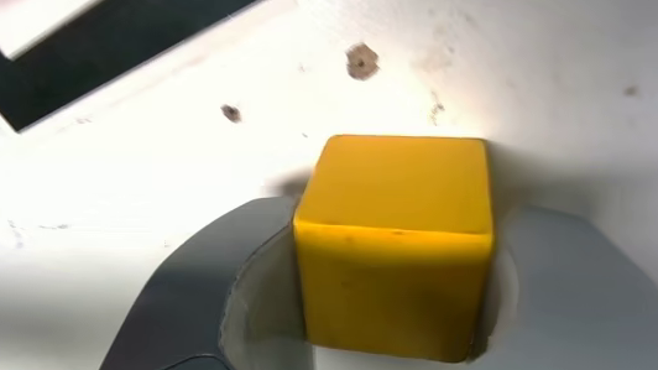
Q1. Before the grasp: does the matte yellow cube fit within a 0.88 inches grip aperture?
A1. no

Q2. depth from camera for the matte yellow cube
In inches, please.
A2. Its depth is about 3.8 inches.

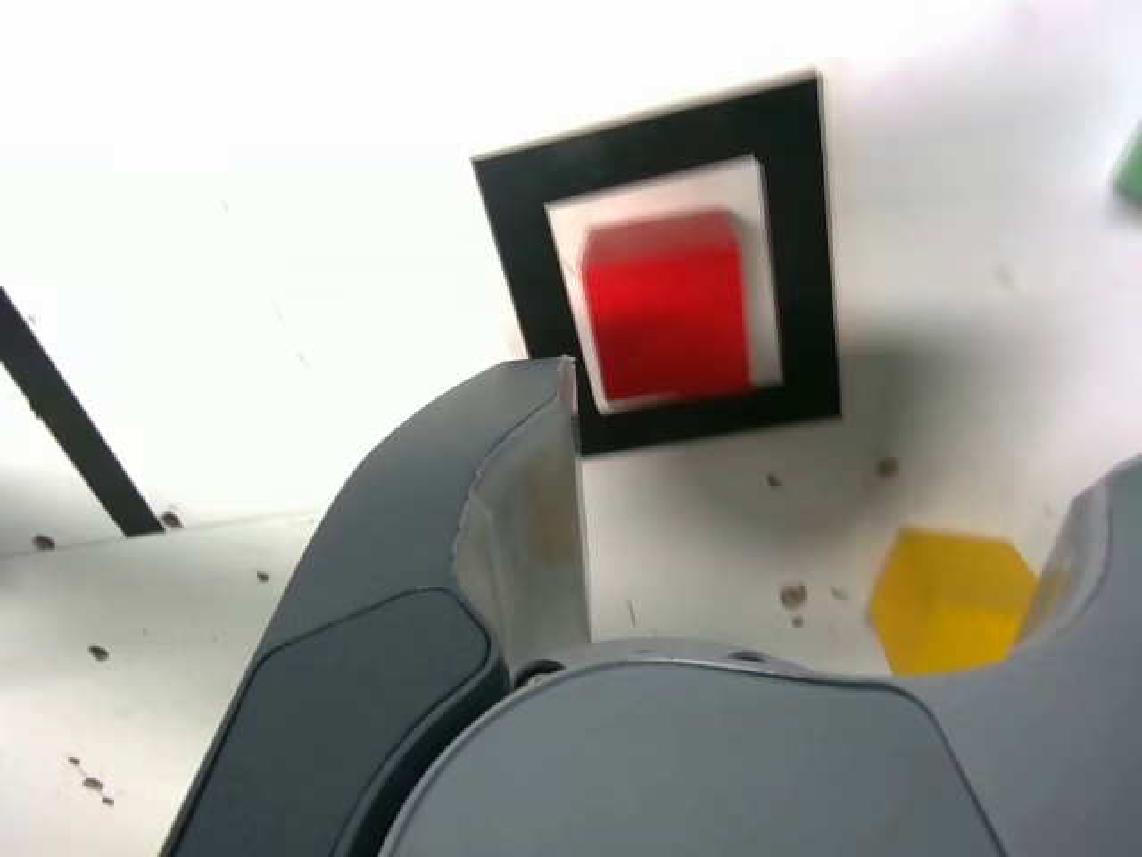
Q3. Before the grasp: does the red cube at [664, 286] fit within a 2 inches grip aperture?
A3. yes

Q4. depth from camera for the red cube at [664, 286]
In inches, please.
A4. Its depth is about 6.9 inches.

